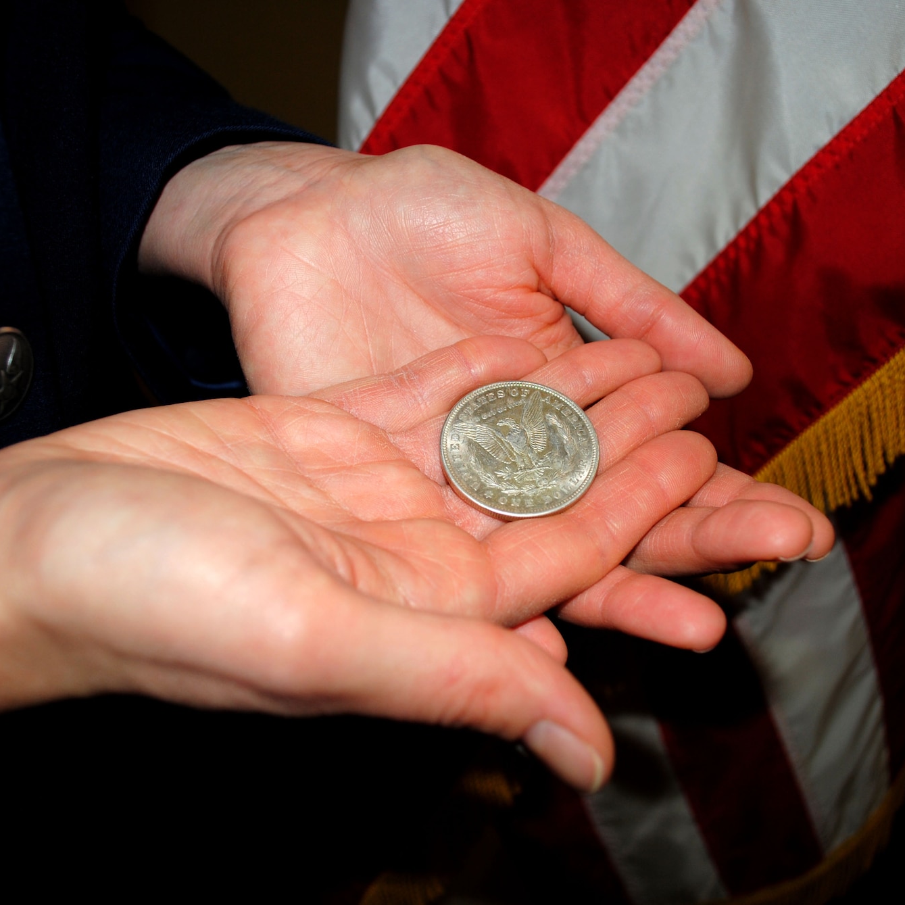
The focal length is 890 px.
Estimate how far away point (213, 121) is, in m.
0.238
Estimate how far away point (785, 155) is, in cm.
23.6
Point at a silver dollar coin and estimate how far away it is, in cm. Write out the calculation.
Pixel: (518, 450)
Edge pixels: (439, 436), (597, 462)
Size in the image = sqrt((597 - 439)^2 + (462 - 436)^2) = 160 px
True size ≈ 3.8 cm
Depth = focal length * true size / size in the image = 890 * 3.8 / 160 = 21.1 cm
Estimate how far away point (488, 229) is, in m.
0.221
